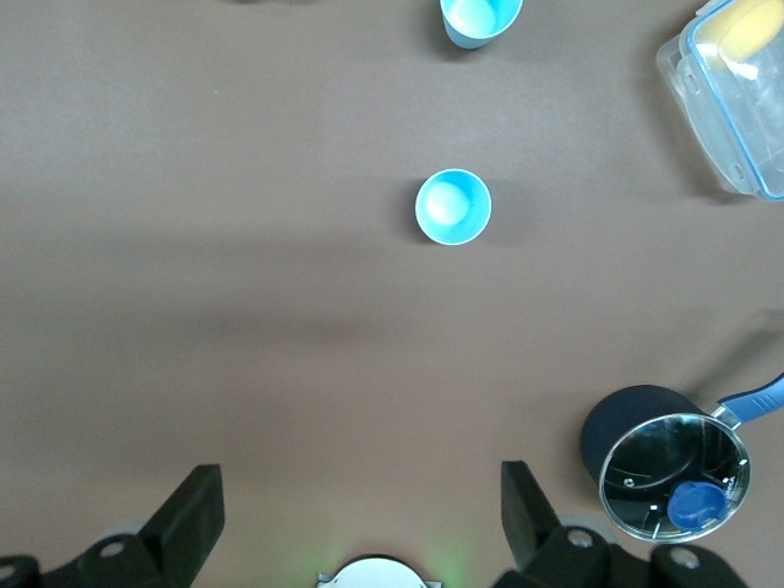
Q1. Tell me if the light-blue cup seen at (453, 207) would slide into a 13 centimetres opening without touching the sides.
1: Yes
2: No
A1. 1

